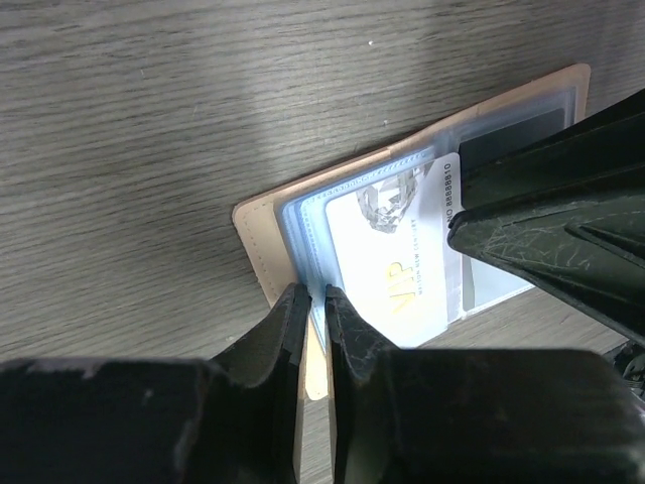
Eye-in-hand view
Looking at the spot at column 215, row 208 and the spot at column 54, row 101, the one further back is the spot at column 215, row 208.
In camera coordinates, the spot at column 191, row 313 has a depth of 13.9 centimetres.
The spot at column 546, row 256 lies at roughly 12.9 centimetres from the camera.
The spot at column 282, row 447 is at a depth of 6.3 centimetres.
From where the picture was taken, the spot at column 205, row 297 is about 13.9 centimetres away.
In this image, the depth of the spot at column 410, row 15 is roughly 12.4 centimetres.
